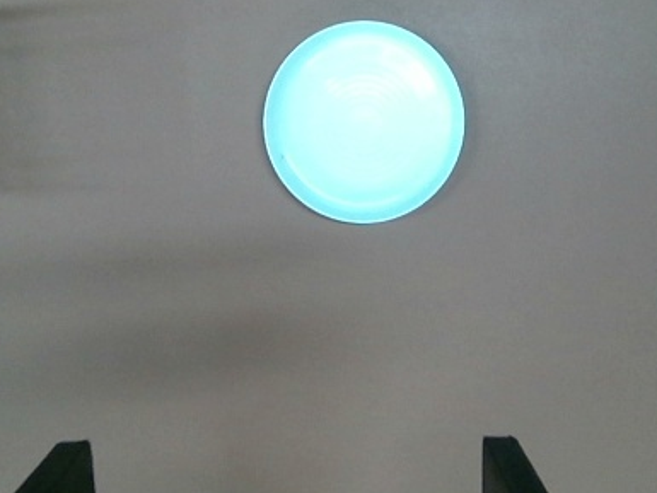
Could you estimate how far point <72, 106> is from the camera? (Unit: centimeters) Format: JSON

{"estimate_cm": 61.9}

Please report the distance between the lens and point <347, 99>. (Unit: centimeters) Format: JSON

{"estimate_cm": 61.5}

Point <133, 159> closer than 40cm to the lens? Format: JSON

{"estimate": false}

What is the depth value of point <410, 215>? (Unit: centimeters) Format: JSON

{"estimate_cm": 63.6}

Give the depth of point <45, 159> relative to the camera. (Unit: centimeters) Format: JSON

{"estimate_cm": 62.9}

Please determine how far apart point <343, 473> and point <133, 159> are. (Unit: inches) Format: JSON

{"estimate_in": 14.9}

